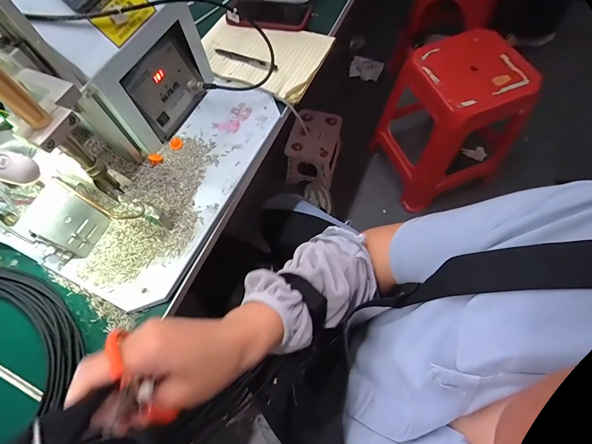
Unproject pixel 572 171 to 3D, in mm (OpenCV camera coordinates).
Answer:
(1020, -187, 1178)

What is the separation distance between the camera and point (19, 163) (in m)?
0.249

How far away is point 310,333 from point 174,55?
1.487ft

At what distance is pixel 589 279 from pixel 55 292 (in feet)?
1.836

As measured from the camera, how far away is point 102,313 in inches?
16.32

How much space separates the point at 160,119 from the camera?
19.39 inches

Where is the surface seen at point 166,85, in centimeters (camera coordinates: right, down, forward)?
(-19.9, -21.0, 49.0)

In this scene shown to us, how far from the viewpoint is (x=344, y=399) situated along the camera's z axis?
0.289m

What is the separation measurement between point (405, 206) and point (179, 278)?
98.5 cm

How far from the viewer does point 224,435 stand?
993 mm

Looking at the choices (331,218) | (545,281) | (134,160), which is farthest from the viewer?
(331,218)

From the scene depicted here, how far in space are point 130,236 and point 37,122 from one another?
0.680 feet

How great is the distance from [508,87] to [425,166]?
0.360m

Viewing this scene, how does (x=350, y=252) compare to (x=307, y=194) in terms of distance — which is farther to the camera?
(x=307, y=194)

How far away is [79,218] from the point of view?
40.9 cm

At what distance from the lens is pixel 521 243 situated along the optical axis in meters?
0.218

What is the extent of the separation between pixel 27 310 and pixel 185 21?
45.1 centimetres

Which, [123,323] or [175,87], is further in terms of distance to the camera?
[175,87]

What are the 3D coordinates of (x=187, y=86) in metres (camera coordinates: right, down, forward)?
(-0.177, -0.219, 0.519)

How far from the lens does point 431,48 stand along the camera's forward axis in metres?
1.003

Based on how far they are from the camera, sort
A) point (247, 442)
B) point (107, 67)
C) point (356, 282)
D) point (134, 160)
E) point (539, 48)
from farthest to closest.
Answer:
point (539, 48) → point (247, 442) → point (134, 160) → point (107, 67) → point (356, 282)

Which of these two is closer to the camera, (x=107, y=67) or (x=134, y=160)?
(x=107, y=67)

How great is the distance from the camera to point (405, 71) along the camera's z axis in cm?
97.9
